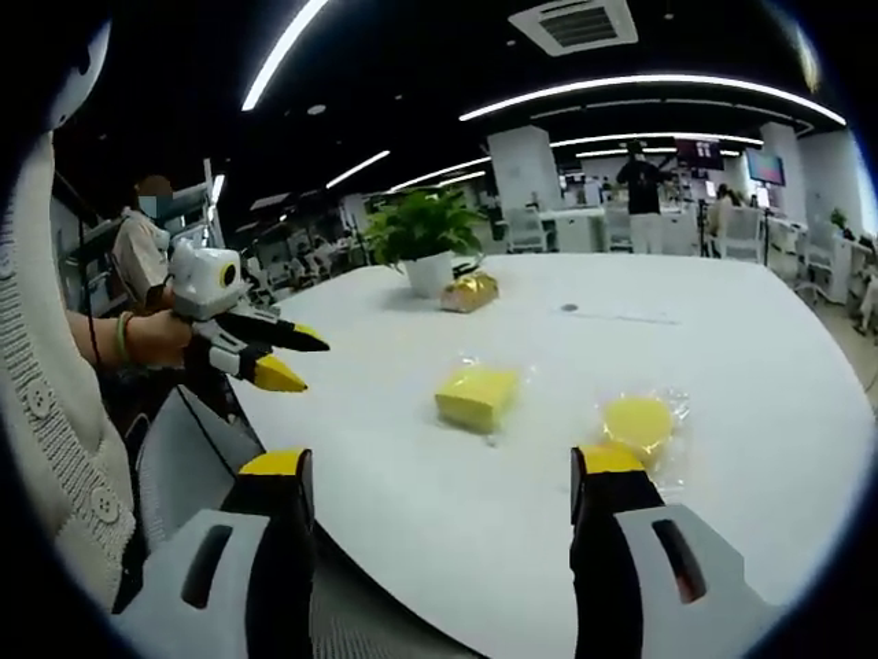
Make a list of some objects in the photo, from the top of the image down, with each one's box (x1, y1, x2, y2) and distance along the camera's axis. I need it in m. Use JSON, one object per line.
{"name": "green potted plant", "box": [365, 189, 484, 298], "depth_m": 0.746}
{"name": "white office chair", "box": [605, 206, 634, 253], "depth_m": 2.514}
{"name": "white office chair", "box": [505, 209, 547, 254], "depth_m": 3.416}
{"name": "white office chair", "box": [313, 243, 333, 275], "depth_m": 4.991}
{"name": "white office chair", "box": [303, 253, 327, 281], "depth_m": 4.976}
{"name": "gold foil package", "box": [440, 272, 499, 313], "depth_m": 0.704}
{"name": "yellow square sponge", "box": [435, 365, 519, 434], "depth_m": 0.325}
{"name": "yellow round sponge", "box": [604, 397, 674, 468], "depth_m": 0.216}

